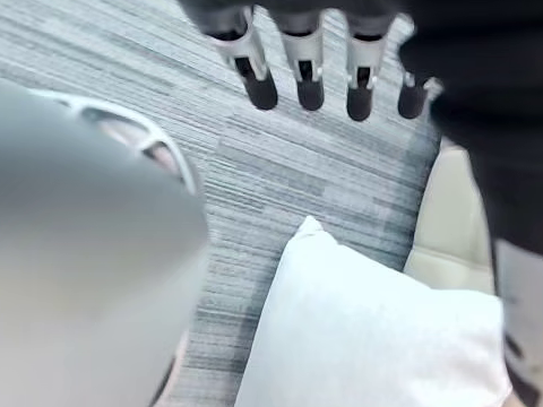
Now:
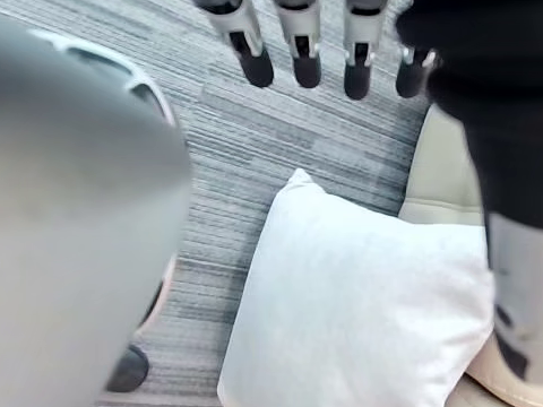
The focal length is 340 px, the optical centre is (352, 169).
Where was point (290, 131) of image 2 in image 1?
[301, 179]
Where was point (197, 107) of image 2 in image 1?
[213, 159]
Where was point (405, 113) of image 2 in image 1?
[413, 159]
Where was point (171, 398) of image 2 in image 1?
out of view
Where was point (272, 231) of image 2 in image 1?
[282, 282]
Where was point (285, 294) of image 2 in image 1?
[297, 352]
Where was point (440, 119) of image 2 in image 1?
[447, 168]
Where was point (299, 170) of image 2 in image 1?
[309, 217]
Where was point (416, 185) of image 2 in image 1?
[425, 234]
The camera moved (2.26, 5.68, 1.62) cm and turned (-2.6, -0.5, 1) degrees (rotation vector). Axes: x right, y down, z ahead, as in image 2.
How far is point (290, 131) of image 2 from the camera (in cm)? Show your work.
Same point in image 1: (301, 179)
Lens distortion: small
Without the rotation = (301, 179) rotated by (2.6, 0.5, -1) degrees = (304, 164)
Shift in y = 164 − 131 = 33 px
Pixels from centre = 164 − 169 = -5 px
Depth = (focal length × move down − pixels from centre × move ahead) / shift = (340 × 5.68 − (-5) × 1.62) / 33 = (1931.2 − (-8.1)) / 33 = 1939.3 / 33 = 58.8 cm
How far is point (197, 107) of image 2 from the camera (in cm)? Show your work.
Same point in image 1: (213, 159)
Lens distortion: small
Without the rotation = (213, 159) rotated by (2.6, 0.5, -1) degrees = (216, 146)
Shift in y = 146 − 107 = 39 px
Pixels from centre = 146 − 169 = -23 px
Depth = (focal length × move down − pixels from centre × move ahead) / shift = (340 × 5.68 − (-23) × 1.62) / 39 = (1931.2 − (-37.26)) / 39 = 1968.46 / 39 = 50.5 cm
